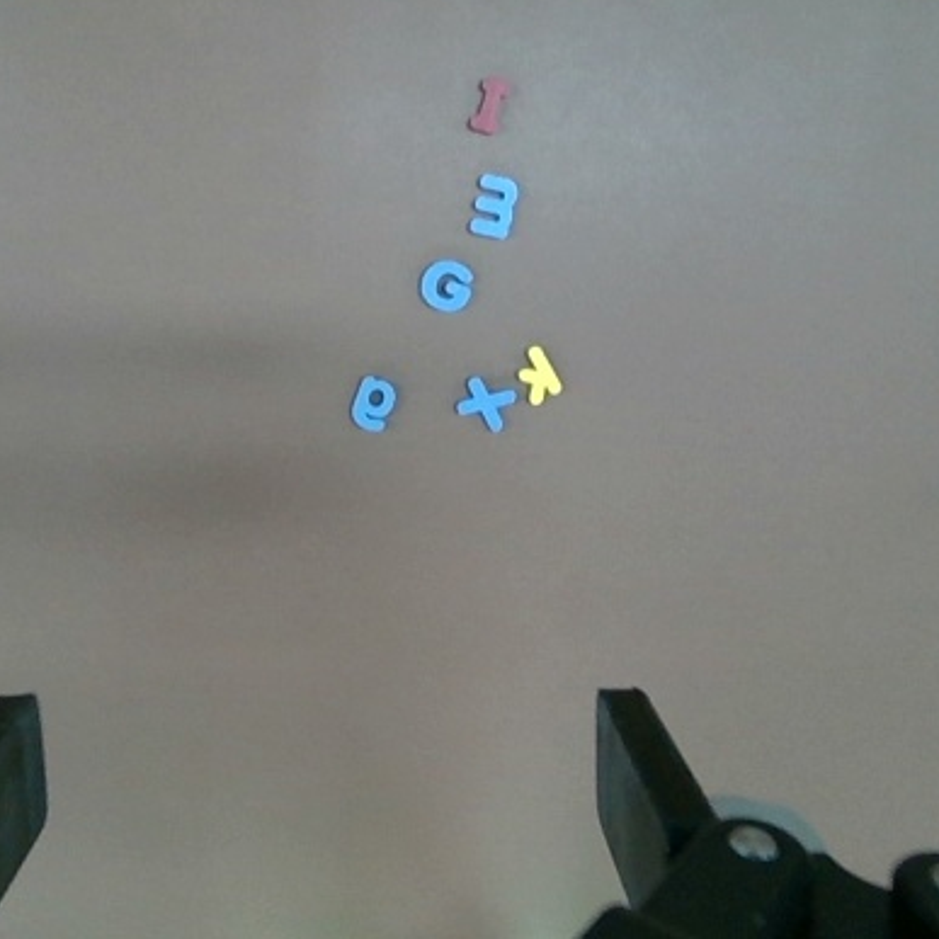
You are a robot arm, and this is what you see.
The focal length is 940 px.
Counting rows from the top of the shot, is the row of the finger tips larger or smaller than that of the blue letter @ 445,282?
Larger
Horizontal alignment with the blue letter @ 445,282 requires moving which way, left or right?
Right
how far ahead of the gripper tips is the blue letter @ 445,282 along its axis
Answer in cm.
43.3 centimeters
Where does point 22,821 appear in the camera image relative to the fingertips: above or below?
Below
